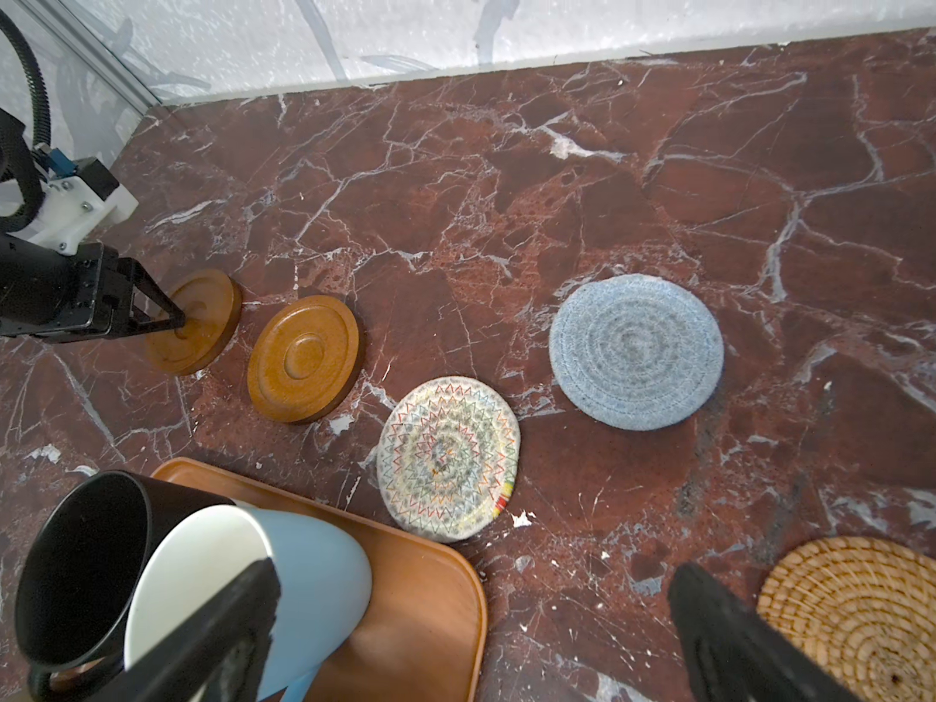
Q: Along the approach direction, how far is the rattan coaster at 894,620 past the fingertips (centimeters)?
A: 5.1 cm
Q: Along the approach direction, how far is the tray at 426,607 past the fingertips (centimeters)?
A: 9.3 cm
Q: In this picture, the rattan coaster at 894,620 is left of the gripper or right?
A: right
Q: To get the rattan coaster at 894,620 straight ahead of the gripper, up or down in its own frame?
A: down
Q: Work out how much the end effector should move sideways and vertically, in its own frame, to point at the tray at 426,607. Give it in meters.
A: 0.024 m left and 0.157 m down
